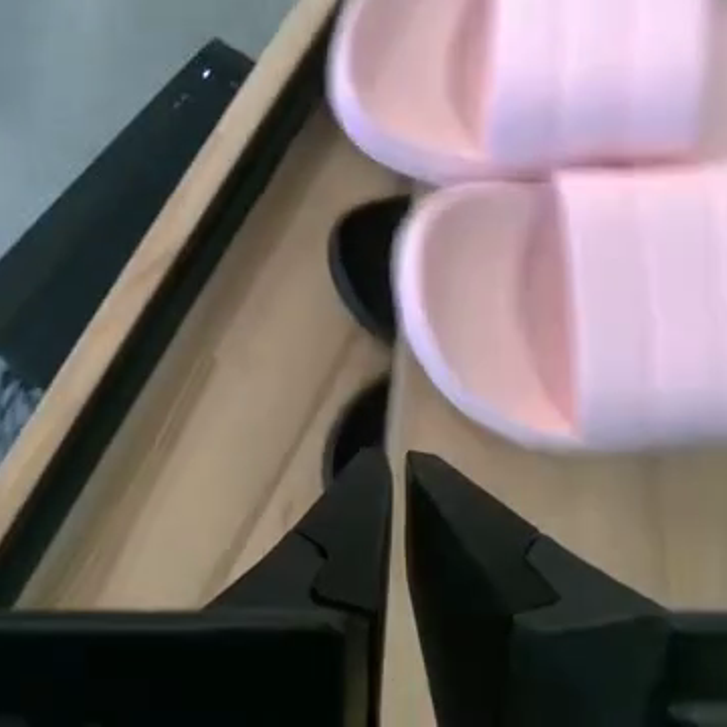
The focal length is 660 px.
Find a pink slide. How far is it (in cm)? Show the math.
Pixel: (647, 312)
Edges: (687, 167), (699, 440)
Size in pixels = sqrt((699 - 687)^2 + (440 - 167)^2) = 273 px
Actual size ≈ 9.6 cm
Depth = focal length * actual size / size in pixels = 660 * 9.6 / 273 = 23.2 cm
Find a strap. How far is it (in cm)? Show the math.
Pixel: (677, 239)
Edges: (674, 171), (687, 441)
Size in pixels = sqrt((687 - 674)^2 + (441 - 171)^2) = 270 px
Actual size ≈ 9.5 cm
Depth = focal length * actual size / size in pixels = 660 * 9.5 / 270 = 23.2 cm
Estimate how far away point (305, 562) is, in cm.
6.7
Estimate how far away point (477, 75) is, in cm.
25.9
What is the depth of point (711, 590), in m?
0.259
